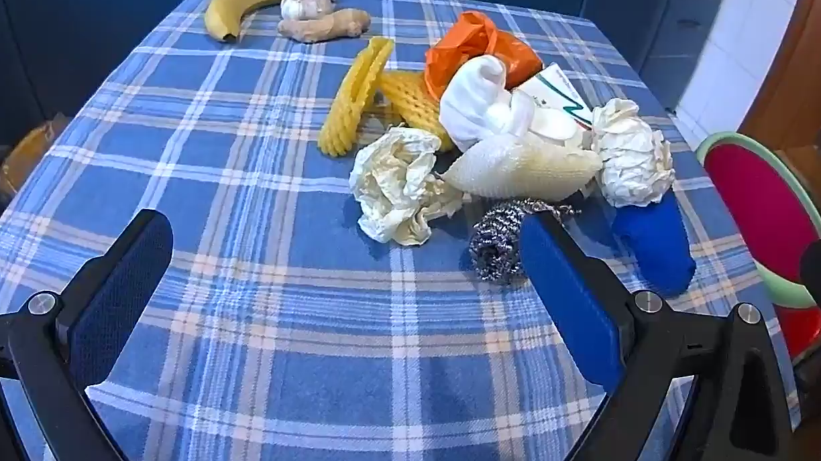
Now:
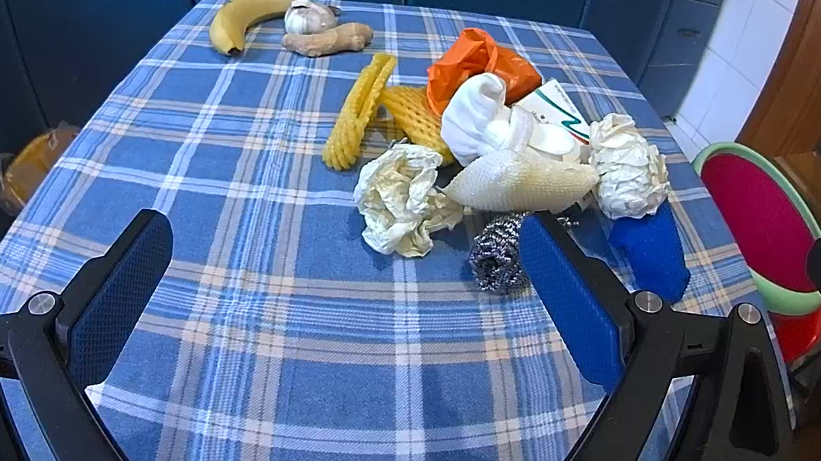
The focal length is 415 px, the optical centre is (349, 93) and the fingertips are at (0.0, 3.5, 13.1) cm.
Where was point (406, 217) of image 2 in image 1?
[403, 203]
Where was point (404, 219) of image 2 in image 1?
[401, 205]
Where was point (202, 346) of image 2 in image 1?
[192, 338]
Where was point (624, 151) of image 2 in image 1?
[627, 137]
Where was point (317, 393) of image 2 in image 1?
[310, 387]
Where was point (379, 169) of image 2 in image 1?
[376, 154]
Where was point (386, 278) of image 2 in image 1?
[383, 267]
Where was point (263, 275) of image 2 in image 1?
[255, 264]
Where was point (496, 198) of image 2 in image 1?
[496, 184]
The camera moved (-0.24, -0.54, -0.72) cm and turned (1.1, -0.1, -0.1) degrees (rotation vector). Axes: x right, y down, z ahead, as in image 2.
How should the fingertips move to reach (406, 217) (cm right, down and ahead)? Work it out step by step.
Match in image 1: (403, 203)
Lens distortion: small
Without the rotation = (403, 203) rotated by (-1.1, 0.1, 0.1) degrees = (404, 212)
Disparity in y = 212 - 217 = -5 px, too small to triangulate
Estimated depth ~ 21.2 cm
Right of the camera ~ 3.0 cm
Down from the camera ~ 6.6 cm
From the fingertips = (right, down, depth) - fingertips = (3.0, 6.6, 21.2) - (0.0, 3.5, 13.1) = (3.0, 3.1, 8.1) cm
Would closing now pinch that exact spot? no
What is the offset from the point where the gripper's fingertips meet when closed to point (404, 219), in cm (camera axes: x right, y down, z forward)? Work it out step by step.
Match in image 1: (401, 205)
Lens distortion: small
Without the rotation = (401, 205) rotated by (-1.1, 0.1, 0.1) degrees = (402, 214)
Disparity in y = 214 - 219 = -5 px, too small to triangulate
Estimated depth ~ 21.2 cm
Right of the camera ~ 2.9 cm
Down from the camera ~ 6.7 cm
From the fingertips = (right, down, depth) - fingertips = (2.9, 6.7, 21.2) - (0.0, 3.5, 13.1) = (2.9, 3.2, 8.1) cm
Would closing now pinch that exact spot? no
